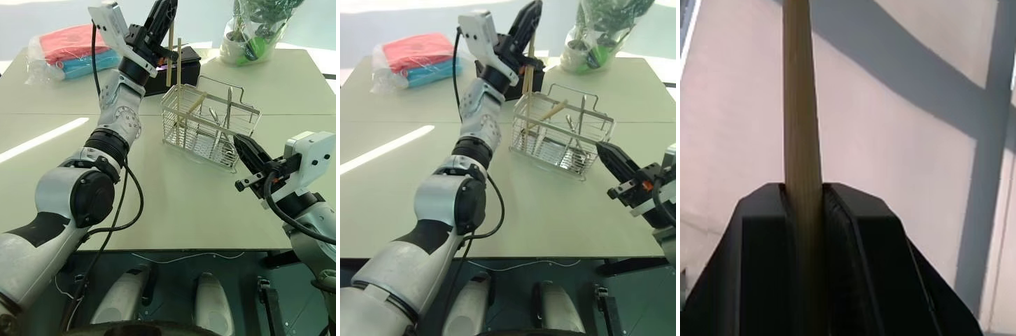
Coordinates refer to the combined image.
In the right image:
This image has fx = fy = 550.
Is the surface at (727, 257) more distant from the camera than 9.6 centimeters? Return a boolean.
False
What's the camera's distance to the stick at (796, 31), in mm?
Roughly 112 millimeters from the viewpoint.
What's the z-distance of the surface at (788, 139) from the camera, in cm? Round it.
The camera is 10 centimeters from the surface at (788, 139).
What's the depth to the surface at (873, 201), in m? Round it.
The surface at (873, 201) sits about 0.09 meters away.
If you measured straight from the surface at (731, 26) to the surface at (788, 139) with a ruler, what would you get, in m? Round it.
It comes to 0.90 meters.
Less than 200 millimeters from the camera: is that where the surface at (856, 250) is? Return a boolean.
True
